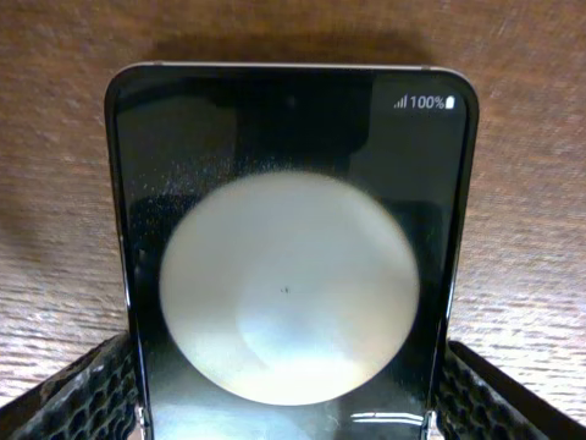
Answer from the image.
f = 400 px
**If the jaws kept going straight ahead, would they pass within 30 mm of the phone seen at <216, 122>? True or false?**
false

